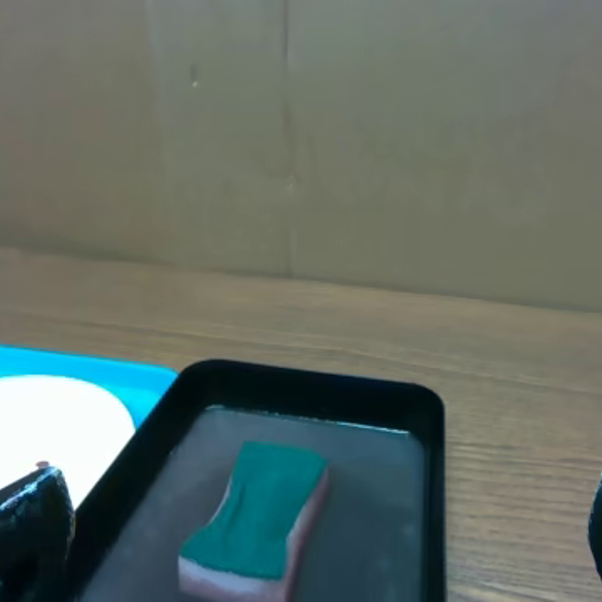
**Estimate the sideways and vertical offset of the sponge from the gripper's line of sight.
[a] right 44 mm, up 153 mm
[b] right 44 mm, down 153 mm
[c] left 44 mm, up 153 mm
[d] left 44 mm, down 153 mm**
[d]

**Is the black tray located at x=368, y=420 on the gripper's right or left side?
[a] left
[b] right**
[b]

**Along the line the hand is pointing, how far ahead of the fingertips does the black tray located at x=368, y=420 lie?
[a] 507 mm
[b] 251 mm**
[b]

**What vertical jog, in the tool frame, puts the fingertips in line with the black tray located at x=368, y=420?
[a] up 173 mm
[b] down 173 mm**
[b]

